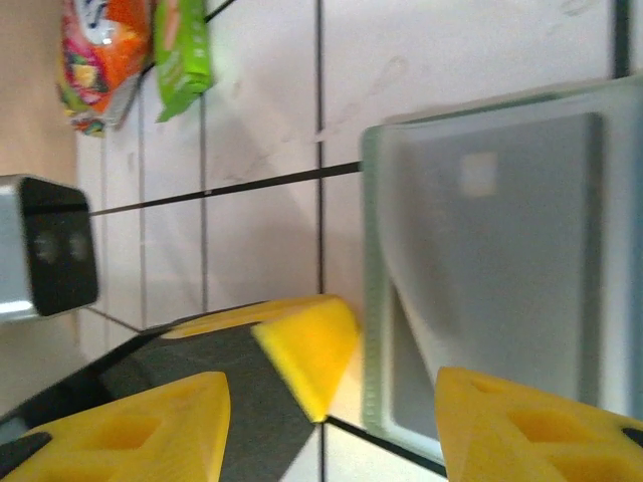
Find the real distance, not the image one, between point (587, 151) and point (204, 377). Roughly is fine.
Approximately 10 centimeters
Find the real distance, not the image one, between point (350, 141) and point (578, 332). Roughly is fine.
Approximately 10 centimeters
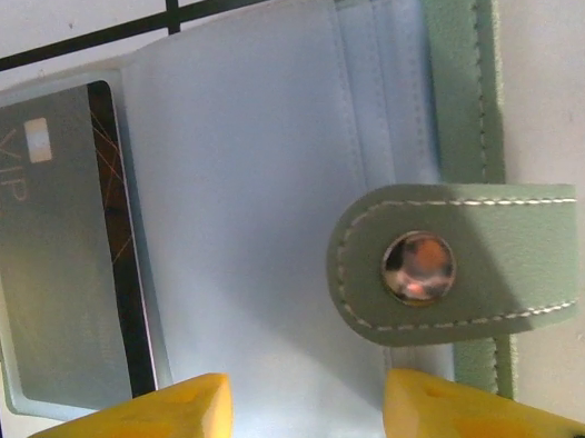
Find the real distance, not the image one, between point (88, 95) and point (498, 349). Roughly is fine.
Approximately 11 centimeters
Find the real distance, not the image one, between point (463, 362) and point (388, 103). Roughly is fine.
Approximately 5 centimeters
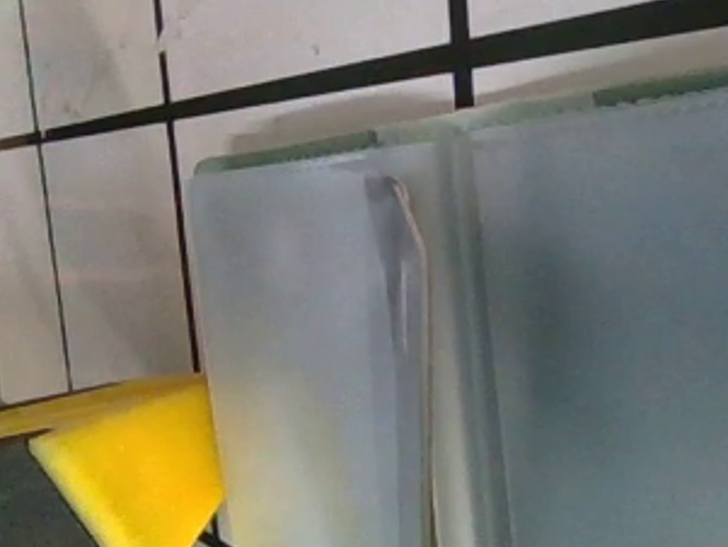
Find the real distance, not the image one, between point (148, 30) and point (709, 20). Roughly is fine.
Approximately 15 centimeters
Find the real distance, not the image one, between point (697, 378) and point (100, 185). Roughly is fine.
Approximately 19 centimeters
